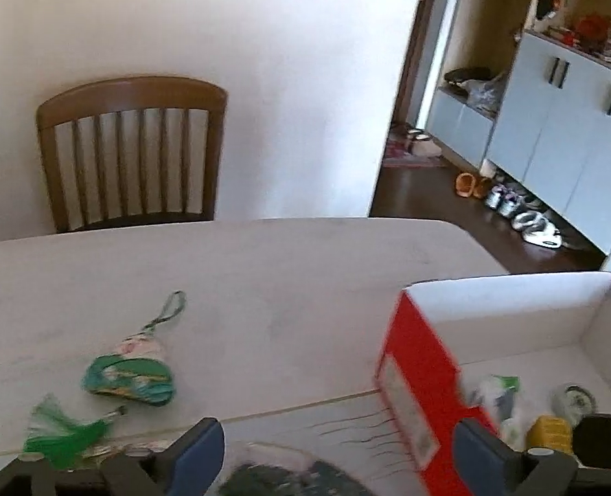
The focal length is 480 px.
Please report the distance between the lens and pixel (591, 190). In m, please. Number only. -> 2.021
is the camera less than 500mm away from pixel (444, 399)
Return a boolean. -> true
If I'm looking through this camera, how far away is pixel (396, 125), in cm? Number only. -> 326.7
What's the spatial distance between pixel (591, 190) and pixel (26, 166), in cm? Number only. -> 225.9
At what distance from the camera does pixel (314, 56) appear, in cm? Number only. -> 123.9
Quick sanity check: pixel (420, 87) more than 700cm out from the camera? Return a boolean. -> false
